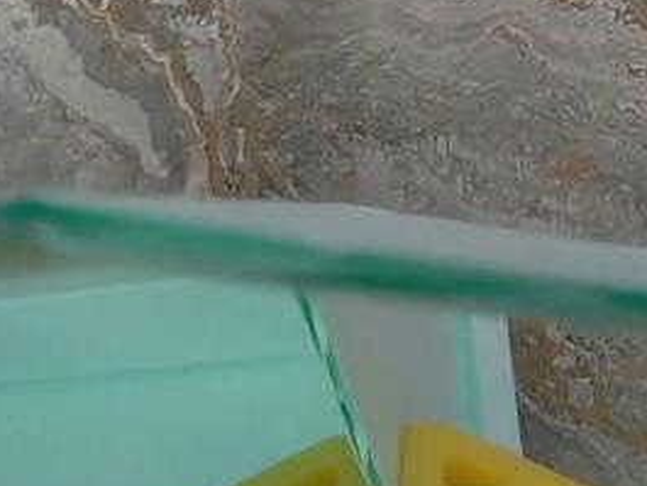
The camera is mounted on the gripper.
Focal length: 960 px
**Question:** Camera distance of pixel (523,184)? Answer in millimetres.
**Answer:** 207

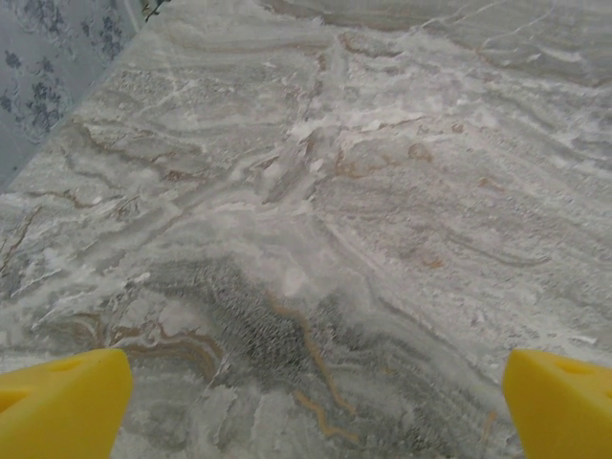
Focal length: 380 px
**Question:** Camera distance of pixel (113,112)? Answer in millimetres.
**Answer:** 258

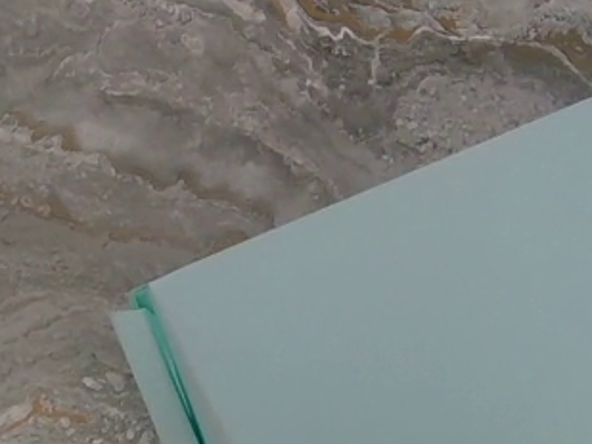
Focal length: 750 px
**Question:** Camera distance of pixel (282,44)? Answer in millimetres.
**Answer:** 212

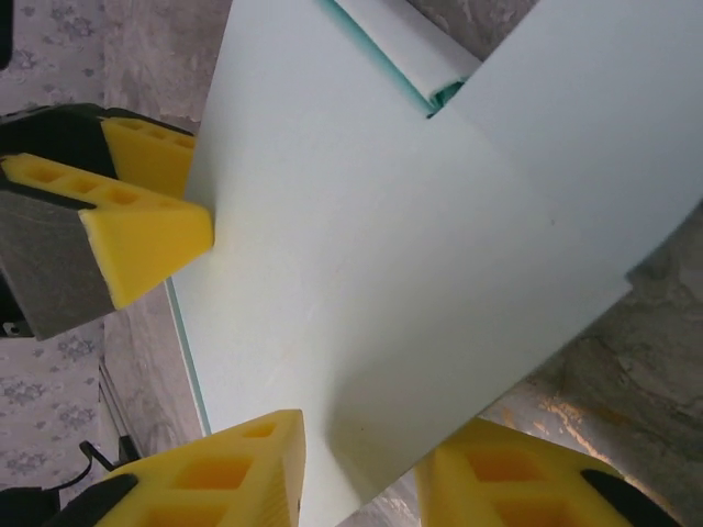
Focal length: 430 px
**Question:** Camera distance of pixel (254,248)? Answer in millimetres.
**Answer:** 135

